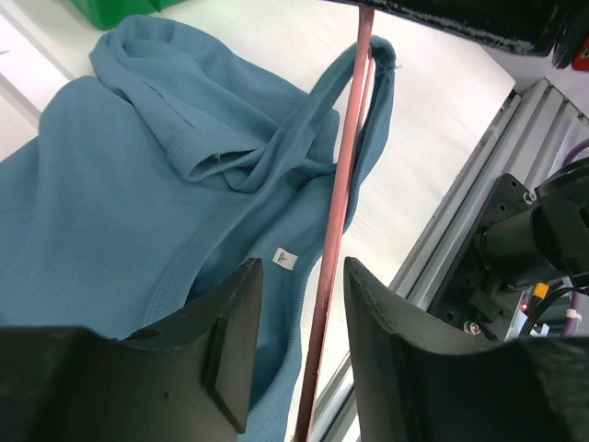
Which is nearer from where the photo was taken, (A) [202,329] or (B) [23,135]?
(A) [202,329]

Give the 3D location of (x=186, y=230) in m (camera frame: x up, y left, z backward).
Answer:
(-0.006, 0.070, -0.222)

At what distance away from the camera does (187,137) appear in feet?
0.726

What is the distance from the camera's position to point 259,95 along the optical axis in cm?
28.3

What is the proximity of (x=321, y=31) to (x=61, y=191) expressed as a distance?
294 millimetres

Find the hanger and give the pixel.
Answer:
(342, 193)

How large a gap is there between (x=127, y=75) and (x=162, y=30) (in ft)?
0.218

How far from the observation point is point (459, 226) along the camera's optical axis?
34.6cm

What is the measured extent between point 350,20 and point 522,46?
346mm

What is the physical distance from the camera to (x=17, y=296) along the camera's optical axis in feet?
0.563

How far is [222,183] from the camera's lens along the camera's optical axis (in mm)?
237

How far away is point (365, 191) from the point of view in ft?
1.058

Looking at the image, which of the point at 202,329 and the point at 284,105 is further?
the point at 284,105

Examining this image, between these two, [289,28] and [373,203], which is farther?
[289,28]

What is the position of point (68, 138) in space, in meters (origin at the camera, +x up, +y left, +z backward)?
(0.047, 0.132, -0.203)

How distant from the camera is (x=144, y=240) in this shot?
210 mm

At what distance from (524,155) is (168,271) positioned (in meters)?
0.417

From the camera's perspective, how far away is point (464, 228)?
34.4 cm
